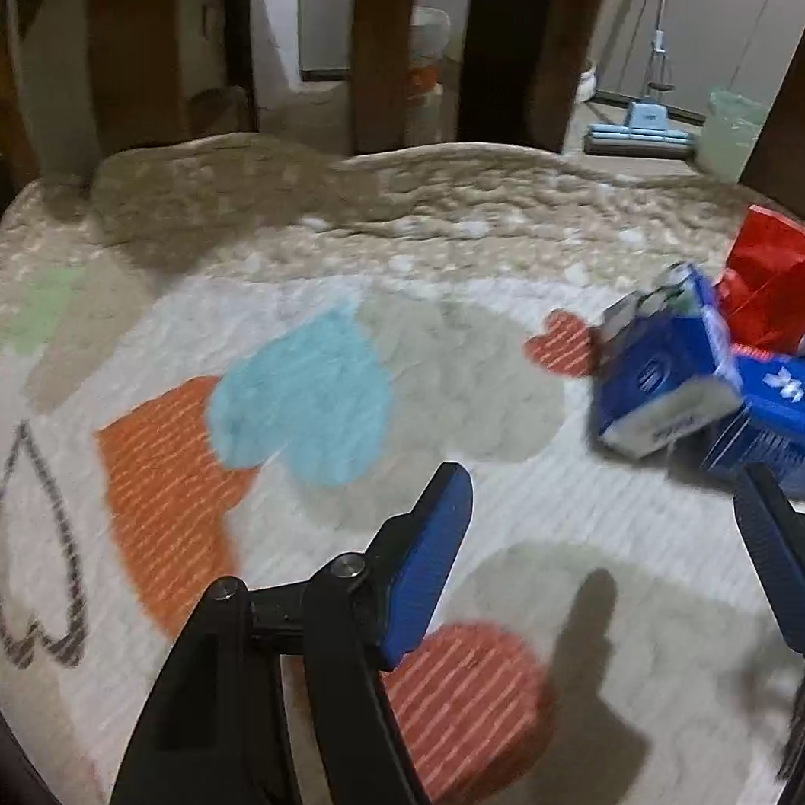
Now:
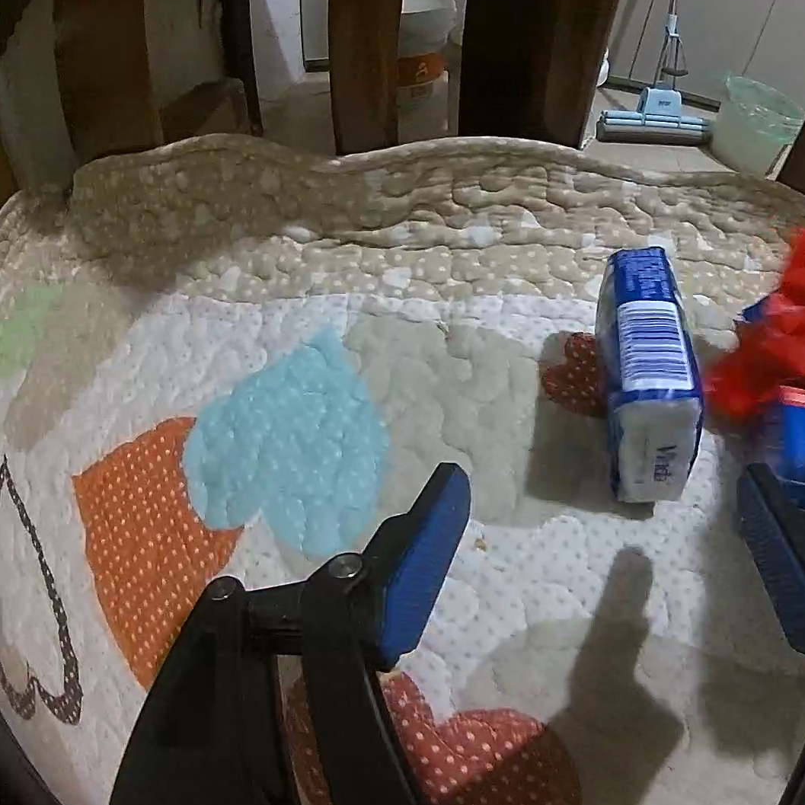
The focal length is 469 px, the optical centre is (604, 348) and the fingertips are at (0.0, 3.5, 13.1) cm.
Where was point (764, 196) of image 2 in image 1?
[727, 197]
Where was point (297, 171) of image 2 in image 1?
[315, 168]
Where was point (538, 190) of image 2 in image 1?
[525, 190]
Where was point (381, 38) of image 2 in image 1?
[397, 47]
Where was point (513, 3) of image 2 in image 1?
[506, 27]
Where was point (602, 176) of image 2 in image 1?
[581, 178]
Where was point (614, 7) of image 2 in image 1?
[593, 29]
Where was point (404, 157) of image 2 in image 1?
[411, 158]
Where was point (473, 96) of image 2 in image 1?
[470, 106]
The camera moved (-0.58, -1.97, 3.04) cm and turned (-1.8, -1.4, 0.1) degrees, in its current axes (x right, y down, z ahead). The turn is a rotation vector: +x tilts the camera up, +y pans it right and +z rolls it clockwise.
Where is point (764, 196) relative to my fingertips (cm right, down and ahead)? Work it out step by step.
Same point in image 1: (727, 197)
Lens distortion: too large to triangulate
Estimated depth: about 25.4 cm
Right of the camera: about 9.4 cm
Down from the camera: about -8.9 cm
From the fingertips = (right, down, depth) - fingertips = (9.4, -8.9, 25.4) - (0.0, 3.5, 13.1) = (9.4, -12.4, 12.3) cm
Between the fingers? no
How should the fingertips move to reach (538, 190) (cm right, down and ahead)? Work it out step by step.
Same point in image 1: (525, 190)
Lens distortion: too large to triangulate
Estimated depth: about 21.9 cm
Right of the camera: about -3.2 cm
Down from the camera: about -7.7 cm
From the fingertips = (right, down, depth) - fingertips = (-3.2, -7.7, 21.9) - (0.0, 3.5, 13.1) = (-3.2, -11.2, 8.8) cm
Between the fingers? no
